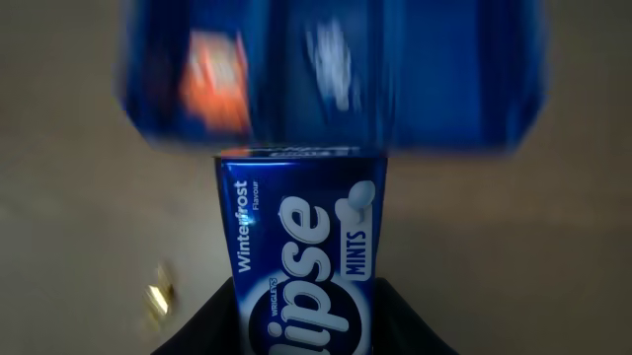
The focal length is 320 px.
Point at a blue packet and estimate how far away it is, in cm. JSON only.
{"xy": [301, 193], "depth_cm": 6.0}
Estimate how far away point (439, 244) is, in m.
0.243
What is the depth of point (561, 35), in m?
0.252
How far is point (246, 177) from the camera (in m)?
0.061
